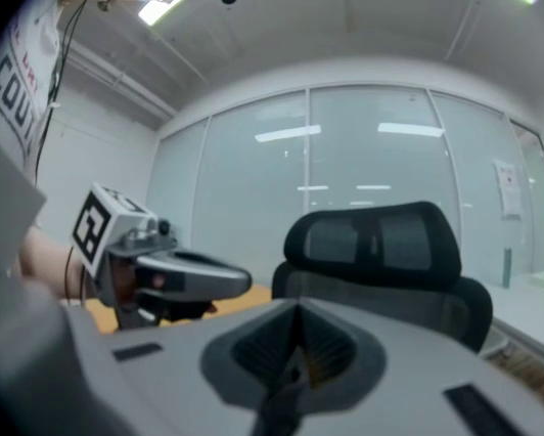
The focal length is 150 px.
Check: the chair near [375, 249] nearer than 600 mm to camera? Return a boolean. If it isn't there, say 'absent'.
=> true
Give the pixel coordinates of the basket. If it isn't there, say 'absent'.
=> absent
